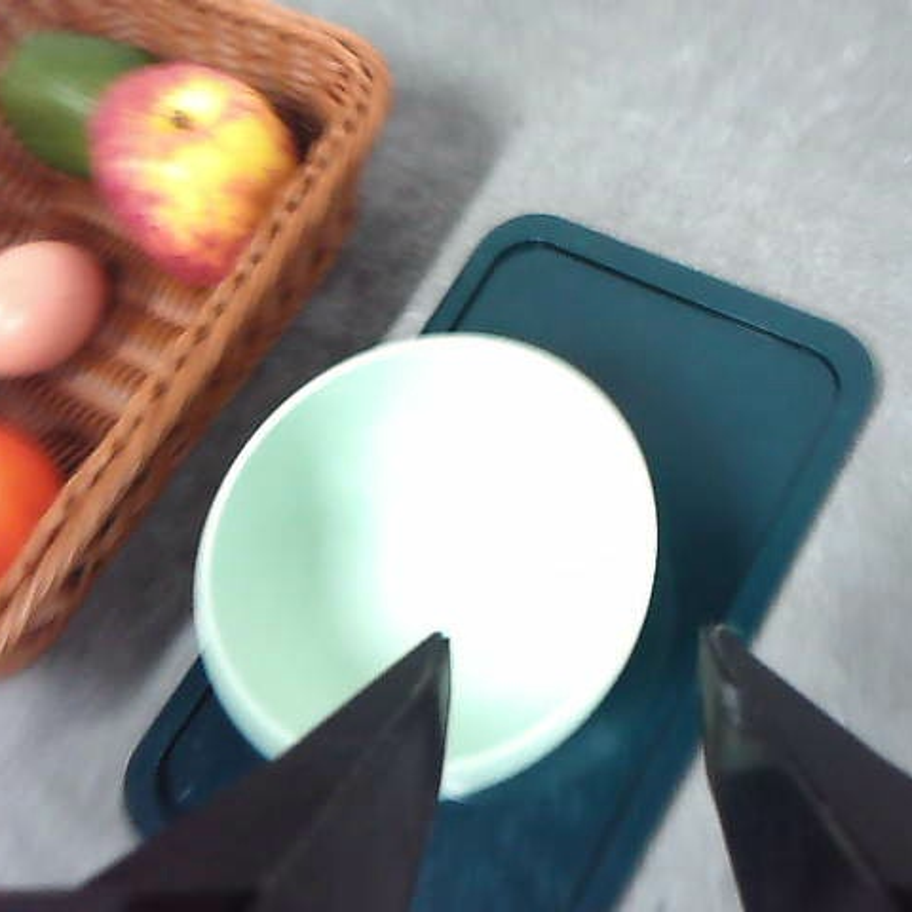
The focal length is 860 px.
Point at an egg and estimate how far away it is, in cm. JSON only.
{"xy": [25, 306], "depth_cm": 31.7}
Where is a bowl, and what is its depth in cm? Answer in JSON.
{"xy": [420, 550], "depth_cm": 29.2}
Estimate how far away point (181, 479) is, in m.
0.333
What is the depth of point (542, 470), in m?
0.278
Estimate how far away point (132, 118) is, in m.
0.292
